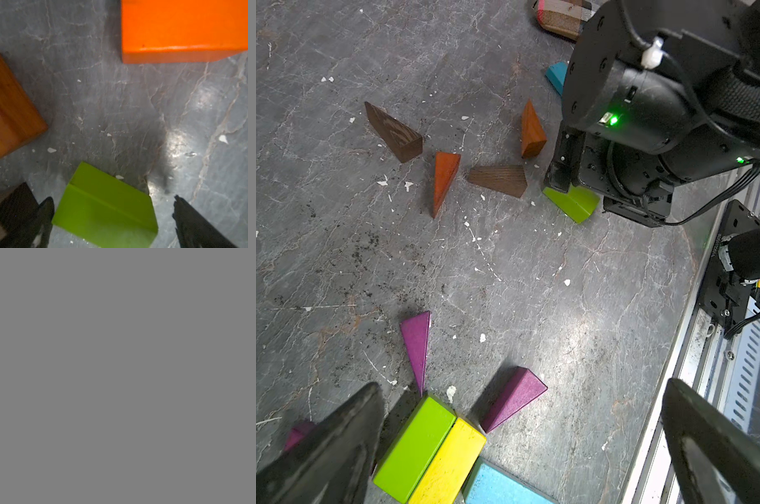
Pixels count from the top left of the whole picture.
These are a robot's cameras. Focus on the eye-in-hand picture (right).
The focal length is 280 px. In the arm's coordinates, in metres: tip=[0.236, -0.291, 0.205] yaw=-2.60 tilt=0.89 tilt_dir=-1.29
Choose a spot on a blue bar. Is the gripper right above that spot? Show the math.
Blue bar: at (499, 486)
Where the gripper would land: (462, 376)
Error right in the picture ≈ 0.036 m
Error up in the picture ≈ -0.079 m
Picture right, in the arm's axes = (cos(yaw), sin(yaw)) = (cos(-2.60), sin(-2.60)) = (-0.857, -0.516)
Picture up, in the arm's axes = (-sin(yaw), cos(yaw)) = (0.516, -0.857)
Move = error right * picture right + error up * picture up = 0.036 * (-0.857, -0.516) + (-0.079) * (0.516, -0.857) = (-0.072, 0.049) m
New position = tip + move = (0.236, -0.291) + (-0.072, 0.049) = (0.164, -0.242) m
Distance to move = sqrt((-0.072)^2 + 0.049^2) = 0.087 m
Lined up (within 0.02 m)? 0.087 >= 0.02, so no
